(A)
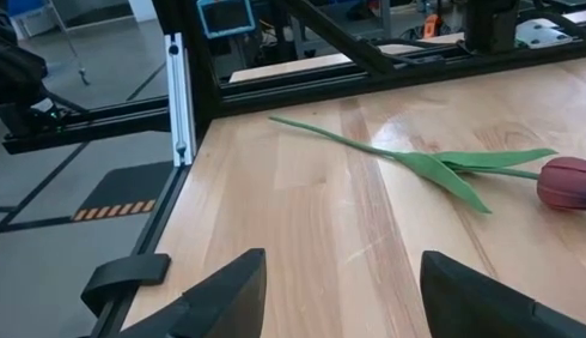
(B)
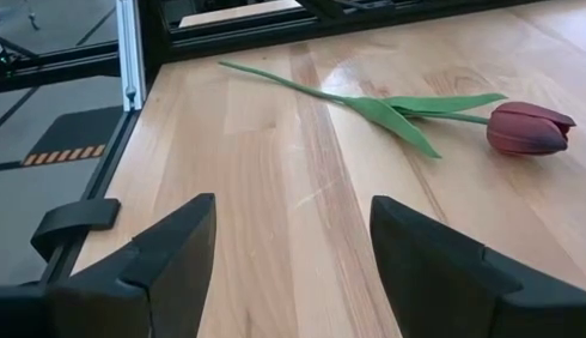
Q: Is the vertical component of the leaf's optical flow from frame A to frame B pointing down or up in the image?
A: Up
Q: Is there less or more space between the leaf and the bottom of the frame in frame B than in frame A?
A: More
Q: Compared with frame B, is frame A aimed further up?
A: Yes
